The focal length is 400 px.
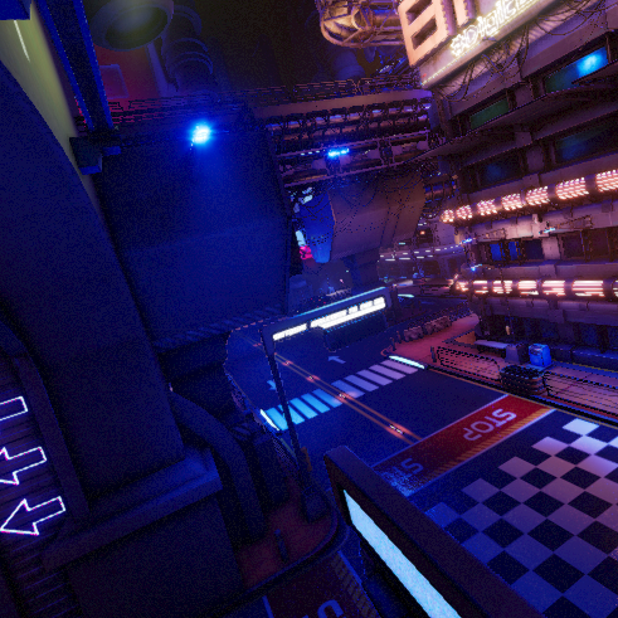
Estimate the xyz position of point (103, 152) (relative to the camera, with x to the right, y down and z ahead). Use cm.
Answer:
(-391, -301, 783)

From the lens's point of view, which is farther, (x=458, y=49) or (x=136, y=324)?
(x=458, y=49)

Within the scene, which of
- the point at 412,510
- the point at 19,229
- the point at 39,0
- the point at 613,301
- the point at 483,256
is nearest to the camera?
the point at 412,510

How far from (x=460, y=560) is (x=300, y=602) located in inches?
447

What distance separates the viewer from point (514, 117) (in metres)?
16.5

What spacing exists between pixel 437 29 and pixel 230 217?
55.8 feet

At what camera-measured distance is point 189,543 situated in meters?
12.1

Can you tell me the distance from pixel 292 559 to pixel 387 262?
5769 cm

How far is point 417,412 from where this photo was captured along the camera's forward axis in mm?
20954

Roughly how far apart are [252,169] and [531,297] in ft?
58.4

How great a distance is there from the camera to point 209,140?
11668 mm

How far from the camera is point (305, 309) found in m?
56.4

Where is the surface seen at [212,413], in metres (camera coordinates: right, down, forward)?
(-3.75, 4.04, 16.21)

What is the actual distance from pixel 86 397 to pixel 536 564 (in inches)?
512

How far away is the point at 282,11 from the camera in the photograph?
70863 mm

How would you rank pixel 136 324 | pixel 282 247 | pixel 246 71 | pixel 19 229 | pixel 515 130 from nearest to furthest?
pixel 19 229
pixel 136 324
pixel 282 247
pixel 515 130
pixel 246 71

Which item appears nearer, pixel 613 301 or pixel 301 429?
pixel 613 301

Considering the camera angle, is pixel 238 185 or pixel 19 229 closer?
pixel 19 229

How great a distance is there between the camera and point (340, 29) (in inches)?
1143

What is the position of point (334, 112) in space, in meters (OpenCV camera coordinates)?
(1.94, -14.83, 29.60)

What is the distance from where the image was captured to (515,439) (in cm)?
1636

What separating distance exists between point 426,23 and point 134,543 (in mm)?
26049

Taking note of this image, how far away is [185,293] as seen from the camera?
43.3ft
